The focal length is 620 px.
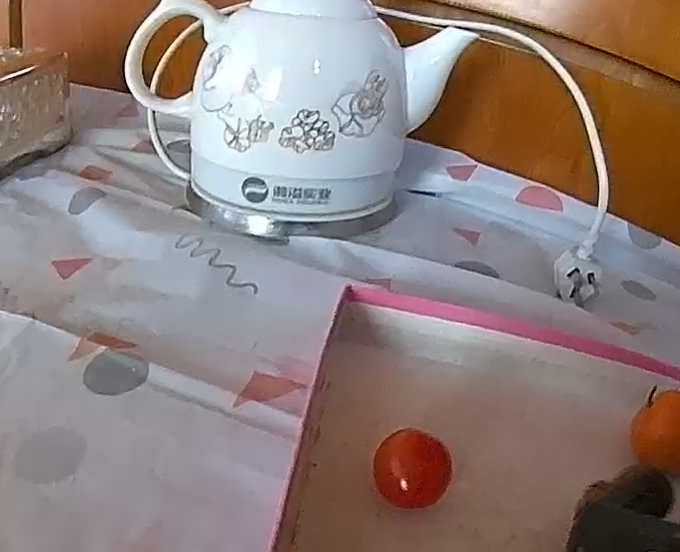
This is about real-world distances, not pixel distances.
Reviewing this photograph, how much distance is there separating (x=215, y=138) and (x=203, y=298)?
0.413ft

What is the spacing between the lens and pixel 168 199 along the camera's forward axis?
1.432 feet

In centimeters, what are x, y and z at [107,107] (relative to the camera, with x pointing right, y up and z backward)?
(-23.6, 19.0, -60.2)

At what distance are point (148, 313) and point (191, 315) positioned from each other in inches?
0.89

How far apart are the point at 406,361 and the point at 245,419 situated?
85 millimetres

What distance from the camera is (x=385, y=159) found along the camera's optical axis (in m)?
0.41

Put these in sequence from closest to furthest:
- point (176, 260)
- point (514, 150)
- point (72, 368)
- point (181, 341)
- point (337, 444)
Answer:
point (337, 444)
point (72, 368)
point (181, 341)
point (176, 260)
point (514, 150)

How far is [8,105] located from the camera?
0.45 meters

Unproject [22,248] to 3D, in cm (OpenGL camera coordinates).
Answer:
(-20.3, 2.9, -36.5)

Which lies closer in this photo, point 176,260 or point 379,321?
point 379,321

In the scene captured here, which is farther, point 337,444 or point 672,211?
point 672,211

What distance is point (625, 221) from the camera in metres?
0.46

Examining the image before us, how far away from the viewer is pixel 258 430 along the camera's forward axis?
0.24 meters

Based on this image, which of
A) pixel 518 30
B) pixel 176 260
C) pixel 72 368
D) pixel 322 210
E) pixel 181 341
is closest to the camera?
pixel 72 368

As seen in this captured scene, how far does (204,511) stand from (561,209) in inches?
14.82

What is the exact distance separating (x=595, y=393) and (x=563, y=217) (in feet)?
0.70

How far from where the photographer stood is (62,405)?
0.24 meters

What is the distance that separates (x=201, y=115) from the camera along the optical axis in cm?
39.3

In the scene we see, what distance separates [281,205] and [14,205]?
20.6cm

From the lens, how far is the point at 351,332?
0.973 ft

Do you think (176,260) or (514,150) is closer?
(176,260)

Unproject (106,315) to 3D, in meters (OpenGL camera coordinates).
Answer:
(-0.119, -0.016, -0.302)

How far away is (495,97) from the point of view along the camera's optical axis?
19.64 inches
